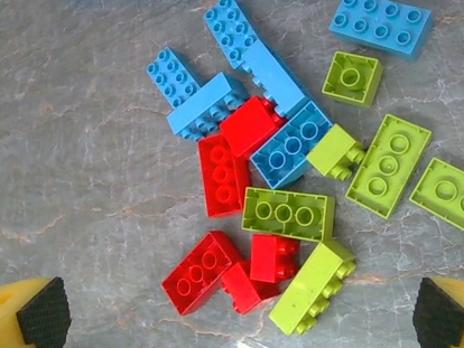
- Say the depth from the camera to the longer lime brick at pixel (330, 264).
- ~28.0 centimeters.
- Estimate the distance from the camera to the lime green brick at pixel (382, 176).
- ~29.6 centimeters.
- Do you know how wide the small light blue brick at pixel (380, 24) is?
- ~3.2 centimeters.
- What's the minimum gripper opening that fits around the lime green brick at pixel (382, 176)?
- ~3.1 centimeters.
